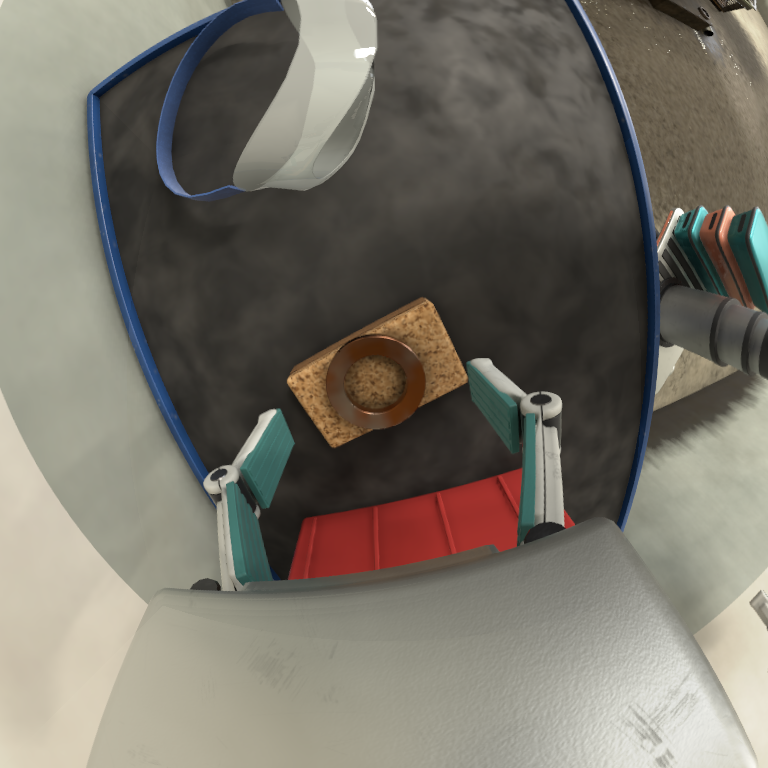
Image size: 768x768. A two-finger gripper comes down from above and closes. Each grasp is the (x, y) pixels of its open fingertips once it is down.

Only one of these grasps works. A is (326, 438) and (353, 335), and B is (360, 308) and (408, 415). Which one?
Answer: B

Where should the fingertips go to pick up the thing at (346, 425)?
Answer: [[315, 335], [369, 434]]

